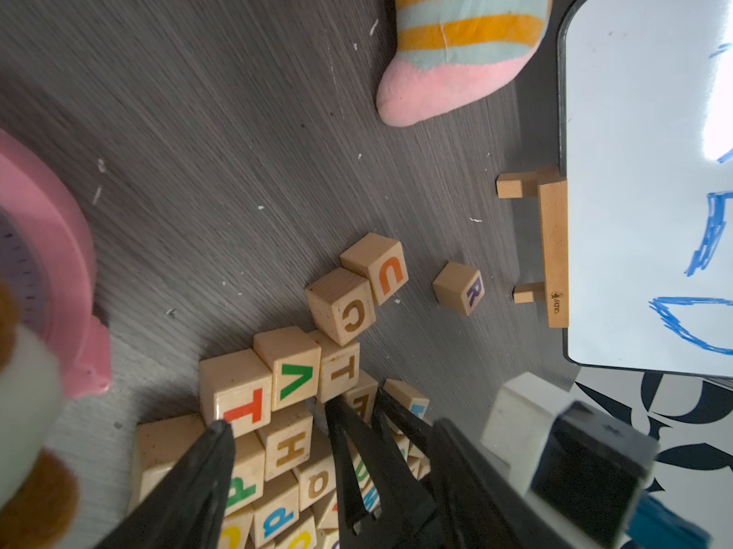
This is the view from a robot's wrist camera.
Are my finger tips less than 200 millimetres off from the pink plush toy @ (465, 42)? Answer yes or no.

yes

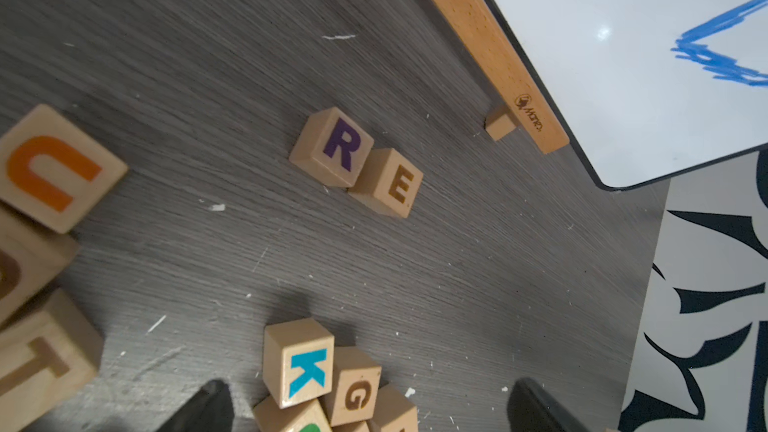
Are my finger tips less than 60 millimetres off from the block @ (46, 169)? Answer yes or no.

no

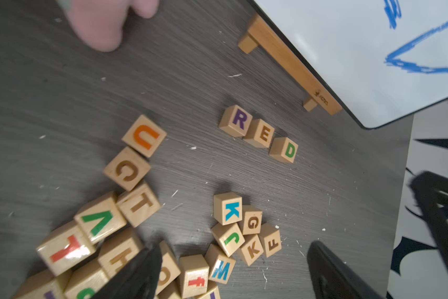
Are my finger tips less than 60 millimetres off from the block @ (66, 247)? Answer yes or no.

no

